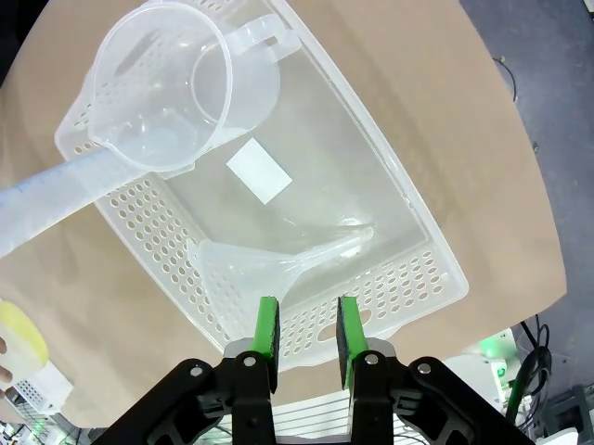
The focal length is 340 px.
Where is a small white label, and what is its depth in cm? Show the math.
Location: (258, 172)
Edges: (238, 150), (279, 192)
Size in the image = √((279 − 238)² + (192 − 150)²) = 59 px
Real size ≈ 5.2 cm
Distance from the camera = focal length × real size / size in the image = 340 × 5.2 / 59 = 30.0 cm
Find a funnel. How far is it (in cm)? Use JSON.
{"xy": [264, 264], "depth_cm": 32.0}
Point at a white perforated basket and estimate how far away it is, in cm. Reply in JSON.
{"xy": [399, 274], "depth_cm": 27.7}
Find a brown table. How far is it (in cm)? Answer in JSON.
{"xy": [483, 139], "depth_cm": 24.0}
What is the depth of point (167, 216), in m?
0.30
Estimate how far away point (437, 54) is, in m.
0.22
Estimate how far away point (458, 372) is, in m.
0.46
